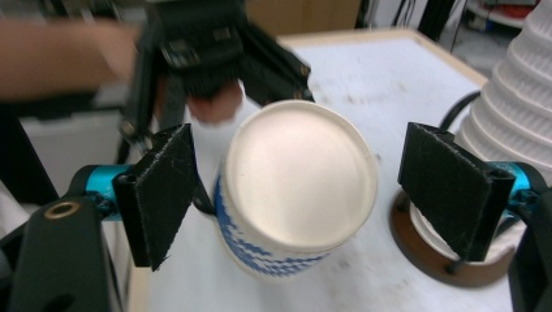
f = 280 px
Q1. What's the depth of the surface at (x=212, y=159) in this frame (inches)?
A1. 13.0 inches

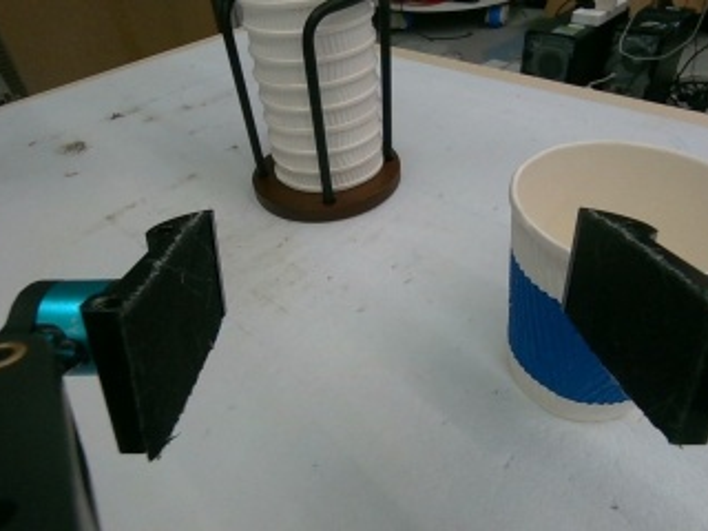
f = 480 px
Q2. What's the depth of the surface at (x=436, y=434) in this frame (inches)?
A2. 7.7 inches

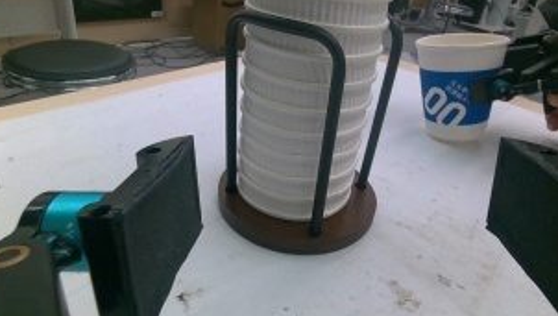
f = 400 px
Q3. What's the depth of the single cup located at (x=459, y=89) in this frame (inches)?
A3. 13.8 inches

